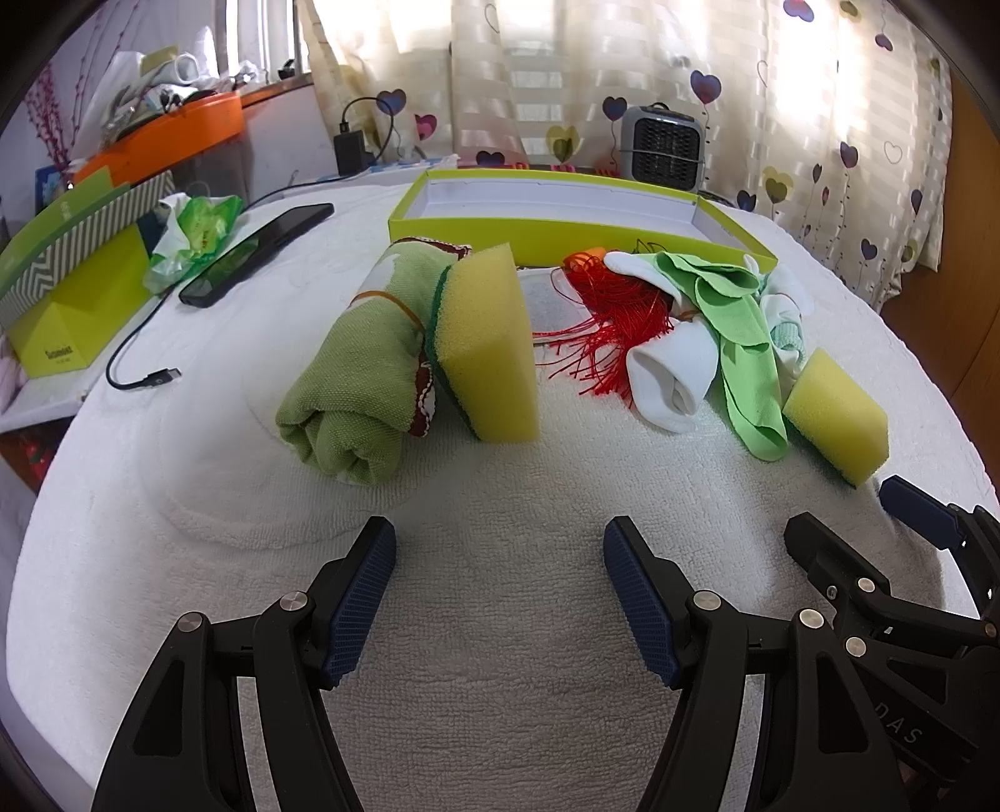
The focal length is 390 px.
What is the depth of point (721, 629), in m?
0.062
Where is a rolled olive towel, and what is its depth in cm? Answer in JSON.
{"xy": [355, 369], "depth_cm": 10.5}
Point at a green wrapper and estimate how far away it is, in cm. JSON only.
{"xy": [193, 230], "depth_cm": 28.6}
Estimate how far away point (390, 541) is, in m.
0.111
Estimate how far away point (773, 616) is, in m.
0.095
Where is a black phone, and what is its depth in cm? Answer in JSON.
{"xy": [256, 252], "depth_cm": 25.2}
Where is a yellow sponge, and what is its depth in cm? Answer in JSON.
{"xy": [491, 349], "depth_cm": 10.8}
